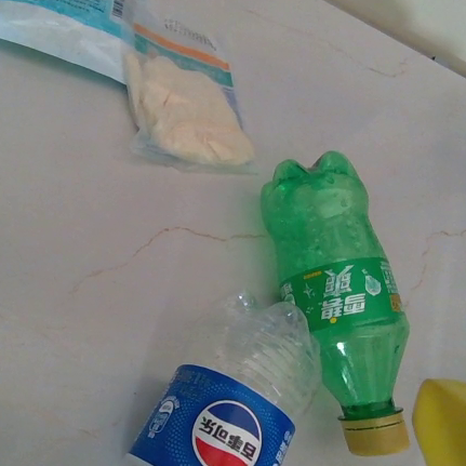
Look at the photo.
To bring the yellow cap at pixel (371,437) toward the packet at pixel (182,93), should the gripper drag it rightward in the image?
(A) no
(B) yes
A
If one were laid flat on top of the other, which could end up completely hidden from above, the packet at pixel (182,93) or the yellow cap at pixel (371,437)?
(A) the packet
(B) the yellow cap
B
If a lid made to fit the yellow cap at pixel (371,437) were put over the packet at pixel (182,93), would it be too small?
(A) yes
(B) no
A
